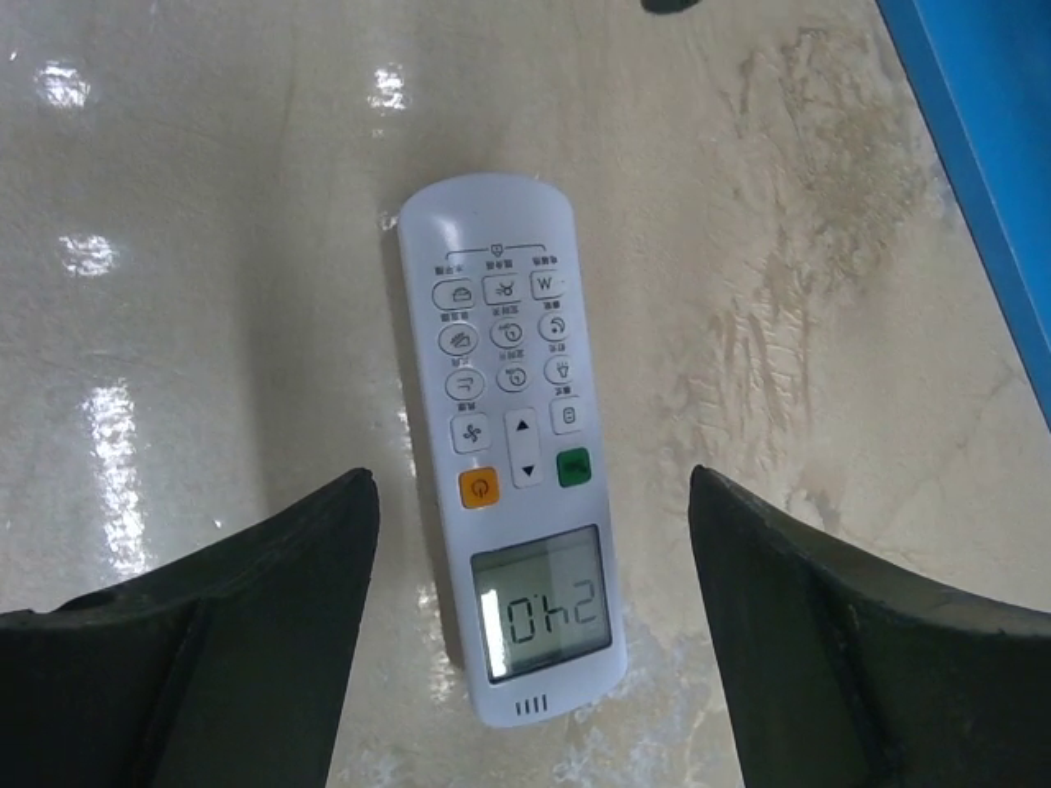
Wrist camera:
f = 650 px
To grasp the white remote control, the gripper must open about 1.8 inches.
